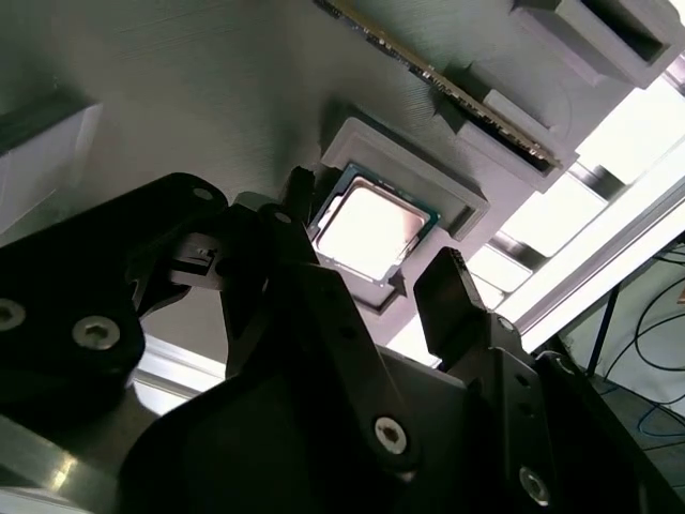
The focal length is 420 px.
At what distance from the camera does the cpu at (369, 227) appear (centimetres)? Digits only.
14.5
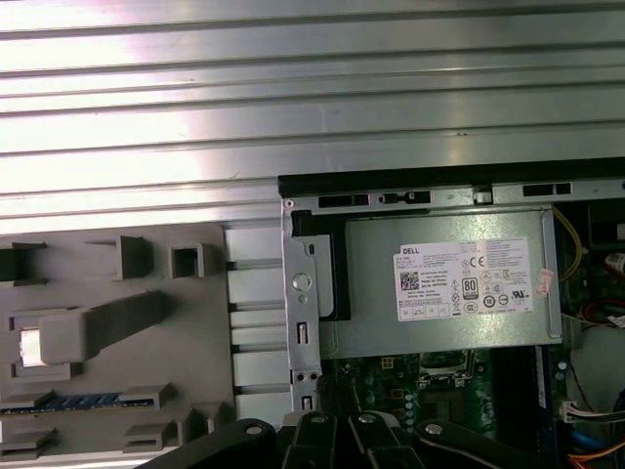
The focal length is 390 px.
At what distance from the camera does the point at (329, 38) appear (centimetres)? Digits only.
38.2
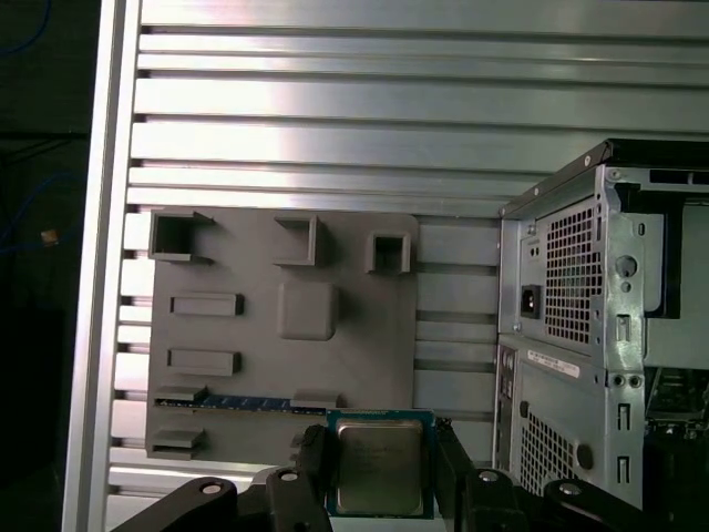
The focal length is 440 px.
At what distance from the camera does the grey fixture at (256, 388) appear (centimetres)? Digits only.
35.8
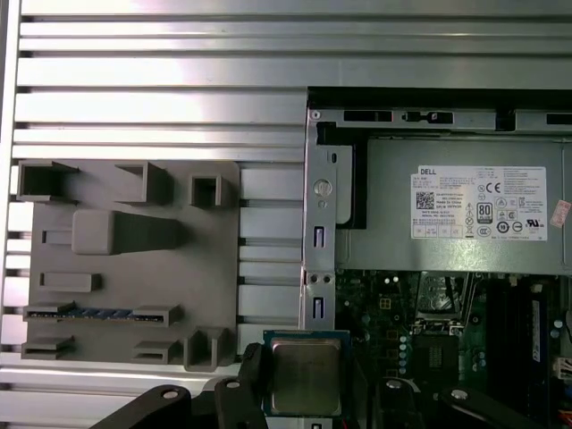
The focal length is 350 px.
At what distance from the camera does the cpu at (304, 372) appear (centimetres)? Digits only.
14.7
